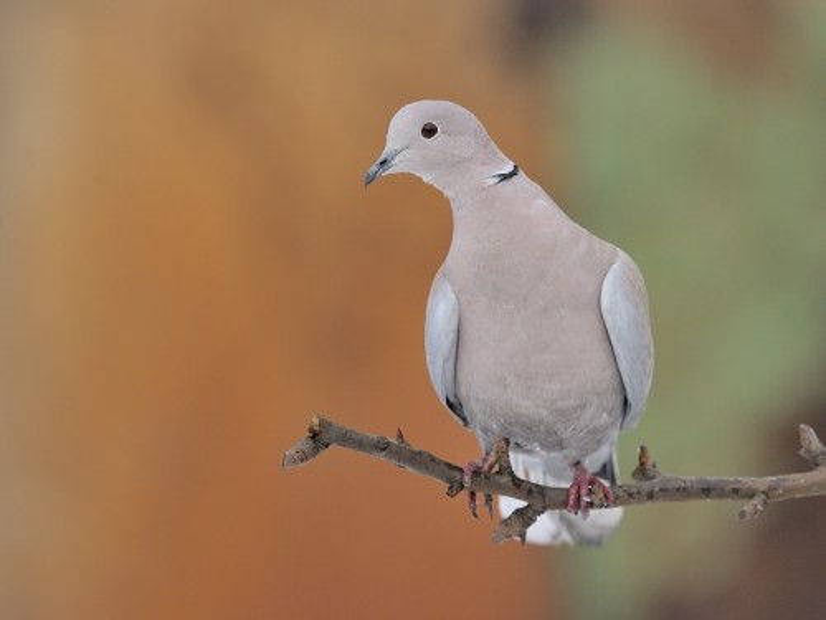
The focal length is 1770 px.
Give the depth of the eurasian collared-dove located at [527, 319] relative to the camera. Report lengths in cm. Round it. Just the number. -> 91
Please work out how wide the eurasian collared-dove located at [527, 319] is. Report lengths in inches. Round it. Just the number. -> 5
